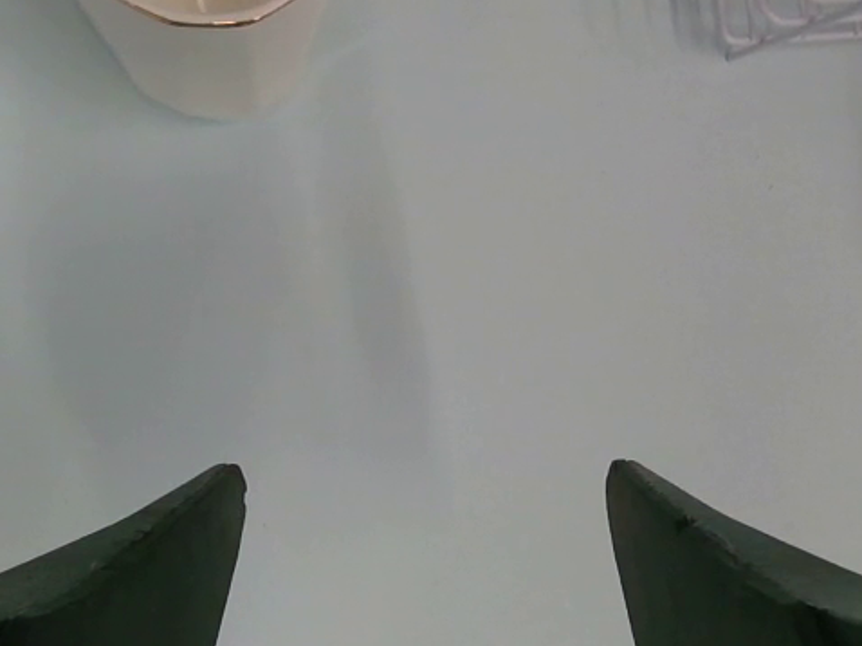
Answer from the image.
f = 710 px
If horizontal pixel positions are counted from the image's left edge, is the white cup @ (x=211, y=33)'s value larger or smaller than the gripper's?
(A) larger
(B) smaller

B

Which half of the picture would contain the part of the dish rack @ (x=772, y=0), left or right, after a flip that keeps the top and bottom edges where they are?
(A) left
(B) right

A

Would the white cup @ (x=211, y=33) sit on the right once the photo is rotated through 180 degrees?
(A) no
(B) yes

B

If someone looks at a mirrored copy of this photo, which side, right or left, should they search for the dish rack @ (x=772, y=0)?
(A) right
(B) left

B

